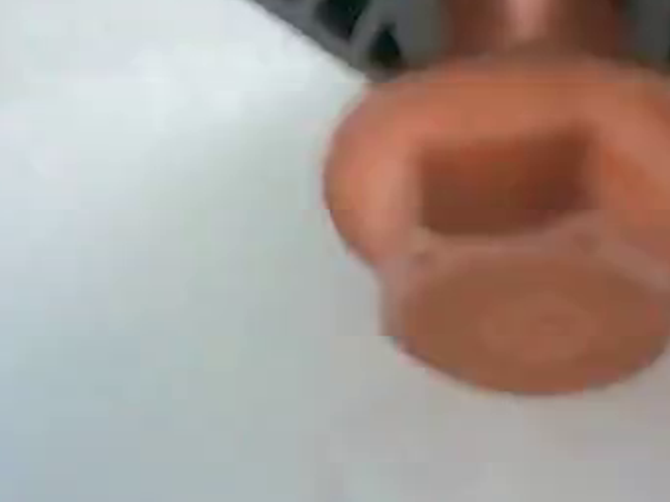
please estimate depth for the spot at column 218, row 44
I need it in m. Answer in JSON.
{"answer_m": 0.108}
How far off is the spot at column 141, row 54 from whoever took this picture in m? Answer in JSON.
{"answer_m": 0.108}
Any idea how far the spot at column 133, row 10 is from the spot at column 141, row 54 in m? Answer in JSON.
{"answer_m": 0.005}
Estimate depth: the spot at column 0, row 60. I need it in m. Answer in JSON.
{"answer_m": 0.105}
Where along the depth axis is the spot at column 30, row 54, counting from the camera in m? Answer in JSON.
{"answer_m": 0.105}
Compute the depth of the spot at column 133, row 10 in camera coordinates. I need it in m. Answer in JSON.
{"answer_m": 0.105}
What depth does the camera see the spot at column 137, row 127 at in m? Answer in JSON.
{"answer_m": 0.111}
